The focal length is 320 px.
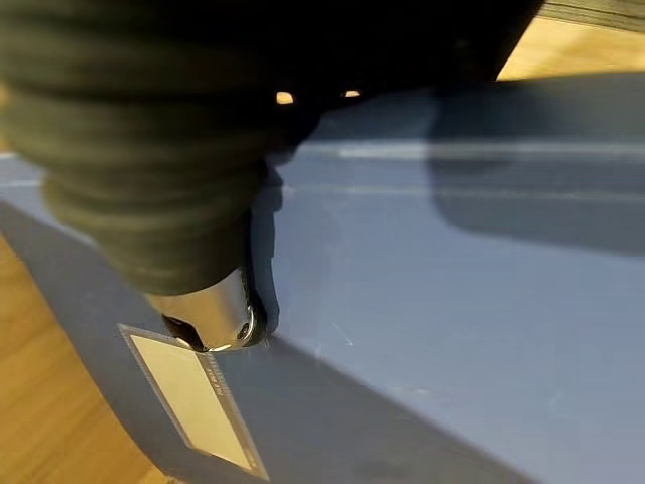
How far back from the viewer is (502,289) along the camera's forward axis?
70 millimetres

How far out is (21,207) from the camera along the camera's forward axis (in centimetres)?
12.6

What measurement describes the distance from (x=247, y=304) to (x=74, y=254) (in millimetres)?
82

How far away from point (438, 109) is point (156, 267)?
0.075 m

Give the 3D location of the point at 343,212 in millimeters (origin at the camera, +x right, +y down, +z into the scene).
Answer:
(8, -11, 74)

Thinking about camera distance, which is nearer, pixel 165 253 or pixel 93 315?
pixel 165 253

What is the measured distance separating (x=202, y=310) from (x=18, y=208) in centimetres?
10.0

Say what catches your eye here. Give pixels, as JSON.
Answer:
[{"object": "blue folder", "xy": [454, 333]}]

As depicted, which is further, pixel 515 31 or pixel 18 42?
pixel 515 31

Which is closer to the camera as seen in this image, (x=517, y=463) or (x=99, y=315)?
(x=517, y=463)

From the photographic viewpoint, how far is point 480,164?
0.196 ft

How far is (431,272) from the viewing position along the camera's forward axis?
0.074 meters

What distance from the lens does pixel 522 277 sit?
0.067 m

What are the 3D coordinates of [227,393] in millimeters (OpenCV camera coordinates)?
(-35, 60, 139)

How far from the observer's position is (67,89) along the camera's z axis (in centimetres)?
5.5

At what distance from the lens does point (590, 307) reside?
6.4 centimetres

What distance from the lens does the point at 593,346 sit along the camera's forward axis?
0.068 m

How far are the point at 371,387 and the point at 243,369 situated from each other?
5.1 cm
